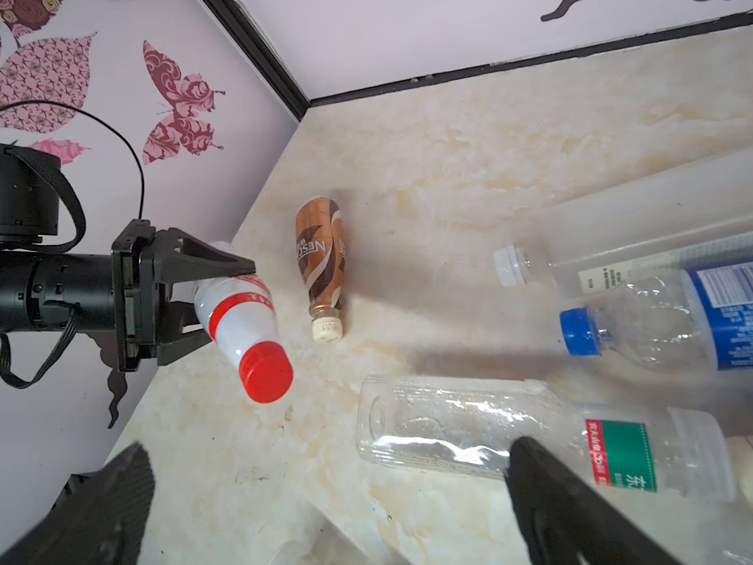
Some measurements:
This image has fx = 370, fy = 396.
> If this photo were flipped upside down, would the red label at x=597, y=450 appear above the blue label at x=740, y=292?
yes
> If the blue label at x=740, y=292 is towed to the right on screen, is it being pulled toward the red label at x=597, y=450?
no
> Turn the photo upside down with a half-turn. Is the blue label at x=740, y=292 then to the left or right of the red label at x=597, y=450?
left
